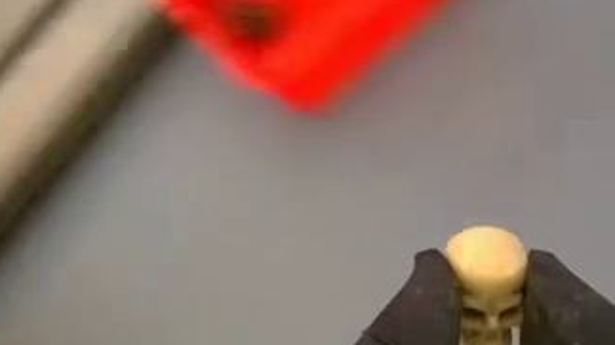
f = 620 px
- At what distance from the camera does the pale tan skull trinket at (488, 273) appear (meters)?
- The camera is 0.096m from the pale tan skull trinket at (488, 273).
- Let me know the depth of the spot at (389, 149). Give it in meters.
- It's roughly 0.306m from the lens.
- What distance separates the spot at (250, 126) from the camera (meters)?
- The spot at (250, 126) sits about 0.338m away.
